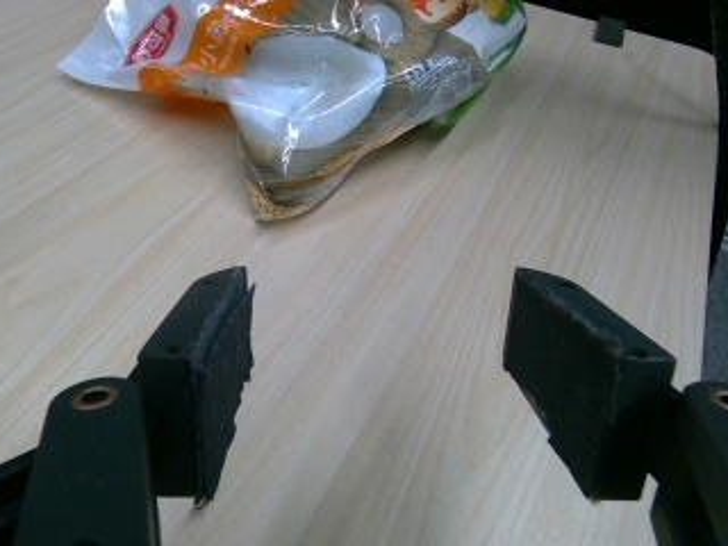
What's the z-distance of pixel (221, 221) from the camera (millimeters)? Pixel (221, 221) sits about 228 millimeters away.
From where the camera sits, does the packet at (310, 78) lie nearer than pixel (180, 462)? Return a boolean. False
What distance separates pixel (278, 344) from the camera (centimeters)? Pixel (278, 344) sits about 19 centimeters away.
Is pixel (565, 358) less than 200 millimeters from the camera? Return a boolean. True
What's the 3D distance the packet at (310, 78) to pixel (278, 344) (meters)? 0.14 meters
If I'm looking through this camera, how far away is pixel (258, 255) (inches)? That's 9 inches.
